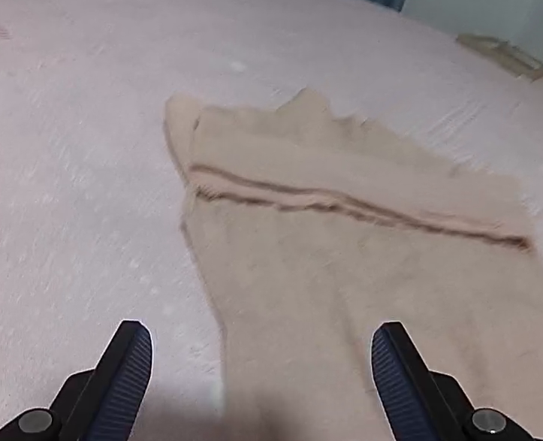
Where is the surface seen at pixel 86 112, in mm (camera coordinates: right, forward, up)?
(-196, 455, 115)

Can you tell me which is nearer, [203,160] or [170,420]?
[170,420]

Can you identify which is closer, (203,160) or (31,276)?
(31,276)

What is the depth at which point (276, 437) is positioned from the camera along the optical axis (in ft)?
0.767

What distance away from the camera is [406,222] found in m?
0.422

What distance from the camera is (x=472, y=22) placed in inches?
87.47

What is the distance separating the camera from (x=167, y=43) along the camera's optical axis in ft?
2.226

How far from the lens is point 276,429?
0.782 feet

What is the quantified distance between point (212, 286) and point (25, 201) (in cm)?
16.4

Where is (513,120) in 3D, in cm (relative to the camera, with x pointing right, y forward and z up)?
(54.0, 91.4, 22.0)

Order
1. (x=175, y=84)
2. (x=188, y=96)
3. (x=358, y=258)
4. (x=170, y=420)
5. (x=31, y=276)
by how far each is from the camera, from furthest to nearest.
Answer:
(x=175, y=84) > (x=188, y=96) > (x=358, y=258) > (x=31, y=276) > (x=170, y=420)

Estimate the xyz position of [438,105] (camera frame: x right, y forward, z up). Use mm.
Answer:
(313, 804, 213)

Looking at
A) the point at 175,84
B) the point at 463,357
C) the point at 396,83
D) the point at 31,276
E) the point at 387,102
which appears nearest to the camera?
the point at 31,276

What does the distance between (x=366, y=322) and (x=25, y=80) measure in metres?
0.462

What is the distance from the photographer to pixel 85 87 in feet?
1.631

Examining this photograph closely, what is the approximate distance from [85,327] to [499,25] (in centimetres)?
268.4

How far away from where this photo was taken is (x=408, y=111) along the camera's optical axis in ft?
2.377

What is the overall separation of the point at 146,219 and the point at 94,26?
49.4cm

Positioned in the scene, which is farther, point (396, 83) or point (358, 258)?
point (396, 83)

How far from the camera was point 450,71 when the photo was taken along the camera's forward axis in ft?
3.544

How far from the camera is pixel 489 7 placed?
216.8 cm

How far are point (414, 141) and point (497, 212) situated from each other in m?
0.188

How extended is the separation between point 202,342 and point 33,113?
0.318 metres
